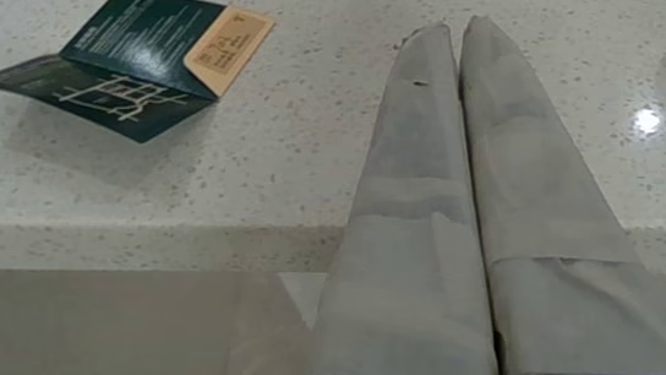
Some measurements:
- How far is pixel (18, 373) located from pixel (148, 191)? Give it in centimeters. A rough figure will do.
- approx 26 cm
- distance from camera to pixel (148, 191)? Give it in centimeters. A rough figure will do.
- Looks like 38 cm.
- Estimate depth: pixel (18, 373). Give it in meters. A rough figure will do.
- The depth is 0.57 m.
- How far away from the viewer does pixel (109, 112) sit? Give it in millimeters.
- It's 374 mm away.
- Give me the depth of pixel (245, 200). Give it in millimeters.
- It's about 370 mm away.
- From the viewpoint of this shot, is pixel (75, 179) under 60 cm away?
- yes
